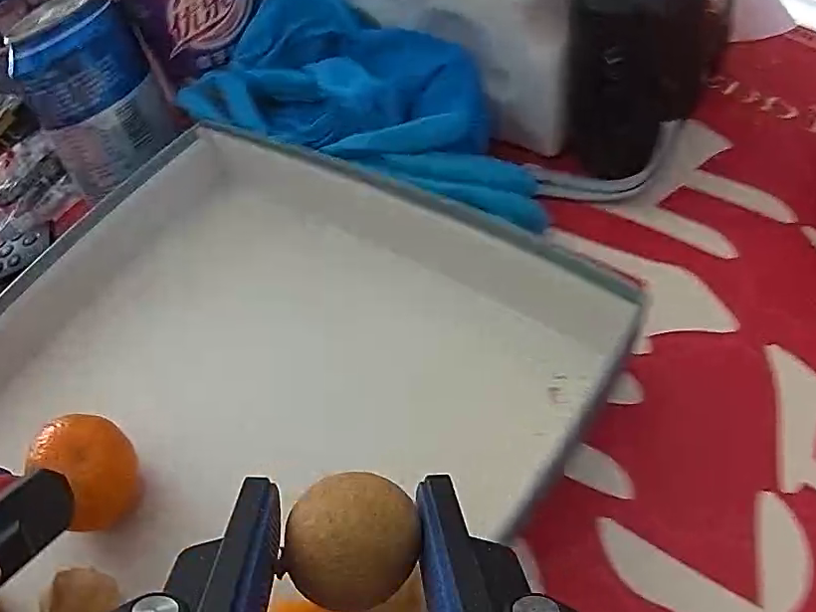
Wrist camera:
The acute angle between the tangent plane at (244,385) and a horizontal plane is 1°.
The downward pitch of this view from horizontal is 49°.
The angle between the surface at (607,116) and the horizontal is 89°.
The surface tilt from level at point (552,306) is 82°.
